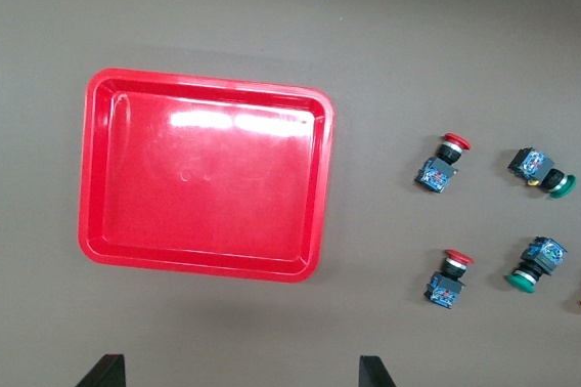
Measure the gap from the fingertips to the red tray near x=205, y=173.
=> Looks like 41.8 cm.
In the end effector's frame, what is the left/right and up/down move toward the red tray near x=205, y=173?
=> You'd move 7.9 cm to the left and 8.5 cm up.
